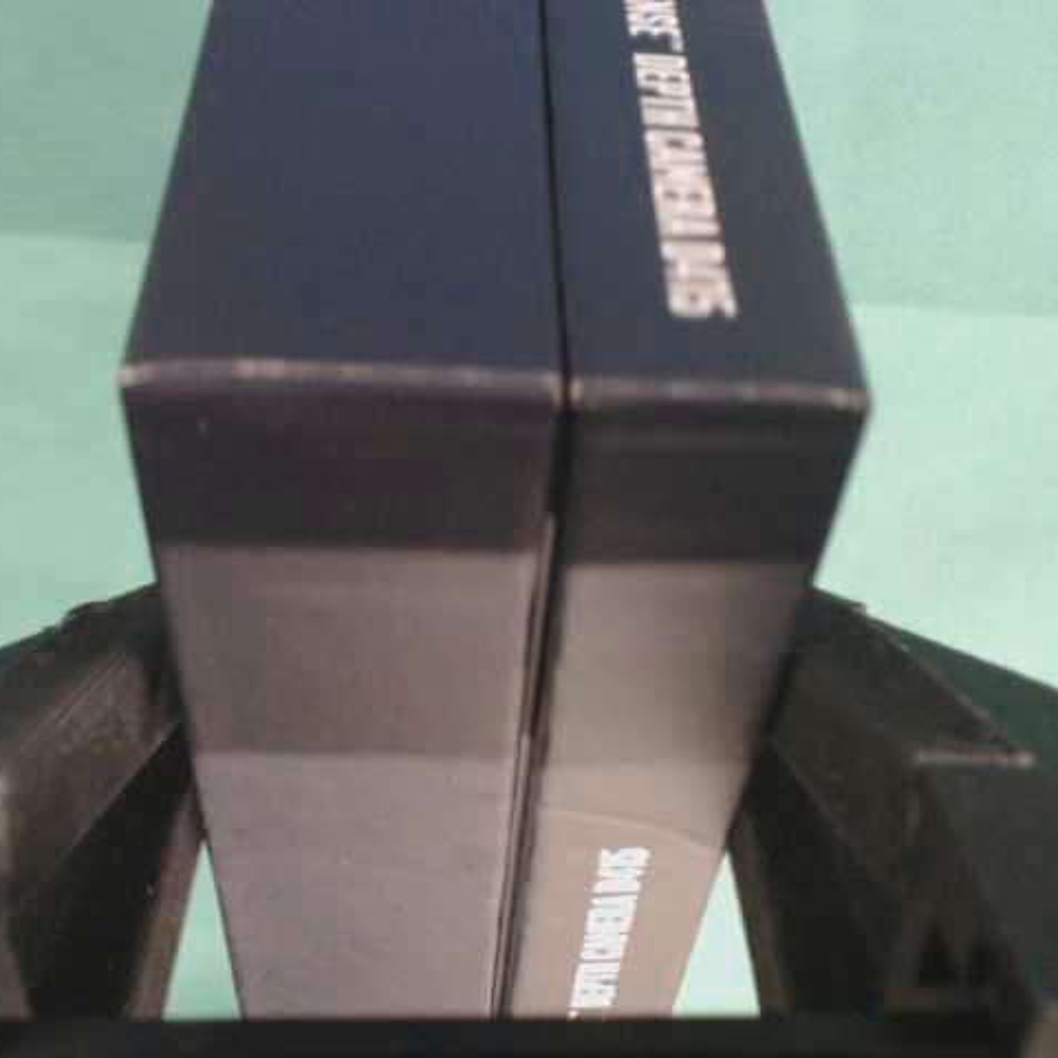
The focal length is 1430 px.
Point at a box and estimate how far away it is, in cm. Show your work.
Pixel: (342, 369)
Edge pixels: (144, 509), (547, 509)
Apparent size = 547 - 144 = 403 px
Actual size ≈ 2.7 cm
Depth = focal length · actual size / apparent size = 1430 · 2.7 / 403 = 9.6 cm
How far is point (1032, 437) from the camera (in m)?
0.29
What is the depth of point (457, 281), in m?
0.10
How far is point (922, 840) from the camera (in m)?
0.09
